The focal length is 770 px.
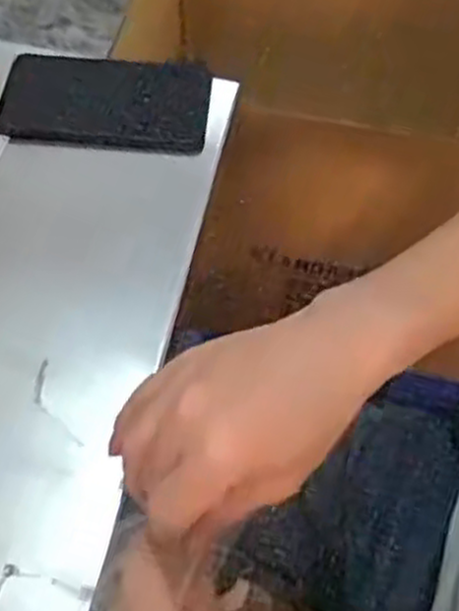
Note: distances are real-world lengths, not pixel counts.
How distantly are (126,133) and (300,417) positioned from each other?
0.305m

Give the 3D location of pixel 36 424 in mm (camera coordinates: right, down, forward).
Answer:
(-117, 69, 483)

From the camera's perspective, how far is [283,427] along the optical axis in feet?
1.194

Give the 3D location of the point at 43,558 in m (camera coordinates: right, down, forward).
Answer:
(-0.102, 0.135, 0.451)

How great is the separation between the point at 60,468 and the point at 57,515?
0.025 metres

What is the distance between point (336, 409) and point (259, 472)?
0.048 metres

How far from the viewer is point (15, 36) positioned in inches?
65.24

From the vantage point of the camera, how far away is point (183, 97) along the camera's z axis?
599mm

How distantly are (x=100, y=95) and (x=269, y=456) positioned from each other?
34.8 centimetres

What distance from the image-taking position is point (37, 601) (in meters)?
0.442

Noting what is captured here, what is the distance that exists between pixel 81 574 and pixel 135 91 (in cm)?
34.5

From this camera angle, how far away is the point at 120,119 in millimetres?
586

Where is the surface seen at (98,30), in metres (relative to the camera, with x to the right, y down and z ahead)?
(-0.295, -0.616, 1.652)

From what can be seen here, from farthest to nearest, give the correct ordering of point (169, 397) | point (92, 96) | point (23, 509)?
point (92, 96), point (23, 509), point (169, 397)

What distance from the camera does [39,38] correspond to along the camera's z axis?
165.2 cm

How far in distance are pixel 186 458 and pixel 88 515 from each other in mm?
132

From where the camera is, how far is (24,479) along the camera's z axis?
0.472 meters

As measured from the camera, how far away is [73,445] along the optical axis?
475mm

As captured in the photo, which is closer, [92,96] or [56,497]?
[56,497]

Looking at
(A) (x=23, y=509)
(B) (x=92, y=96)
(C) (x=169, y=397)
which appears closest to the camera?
(C) (x=169, y=397)

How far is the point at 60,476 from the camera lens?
18.47 inches

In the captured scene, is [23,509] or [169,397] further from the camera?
[23,509]
